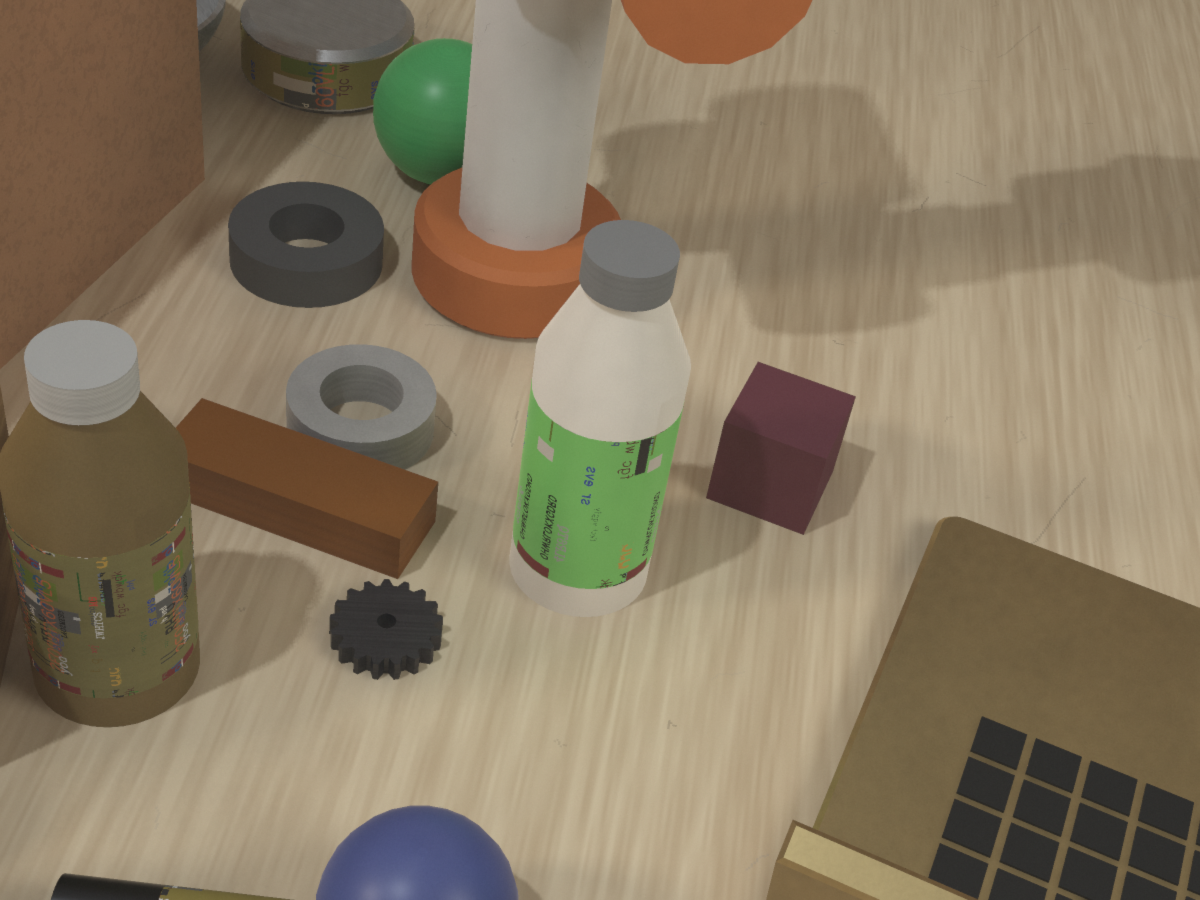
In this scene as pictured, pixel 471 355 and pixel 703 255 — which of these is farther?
pixel 703 255

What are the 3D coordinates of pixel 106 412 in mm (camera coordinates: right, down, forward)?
(-136, -10, 451)

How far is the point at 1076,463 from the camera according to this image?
67.8 centimetres

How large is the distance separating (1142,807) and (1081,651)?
6.7 cm

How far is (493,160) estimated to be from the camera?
0.65 m

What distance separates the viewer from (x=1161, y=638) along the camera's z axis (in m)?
0.59

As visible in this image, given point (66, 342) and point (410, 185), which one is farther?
point (410, 185)

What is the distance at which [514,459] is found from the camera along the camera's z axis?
638mm

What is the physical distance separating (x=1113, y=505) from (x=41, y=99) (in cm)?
44.5

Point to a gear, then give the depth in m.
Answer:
(385, 629), 0.557 m

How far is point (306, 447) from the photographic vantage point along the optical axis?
59.8 cm

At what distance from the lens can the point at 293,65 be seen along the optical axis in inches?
30.69

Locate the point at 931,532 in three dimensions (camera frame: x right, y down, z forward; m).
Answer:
(0.129, 0.032, 0.637)

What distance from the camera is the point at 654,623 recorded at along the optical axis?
0.58 meters

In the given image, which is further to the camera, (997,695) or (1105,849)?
(997,695)

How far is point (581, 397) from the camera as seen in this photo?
0.52 meters

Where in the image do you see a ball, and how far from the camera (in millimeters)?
[425, 108], 720 millimeters

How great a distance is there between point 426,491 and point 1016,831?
233 mm

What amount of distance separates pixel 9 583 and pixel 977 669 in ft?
1.08
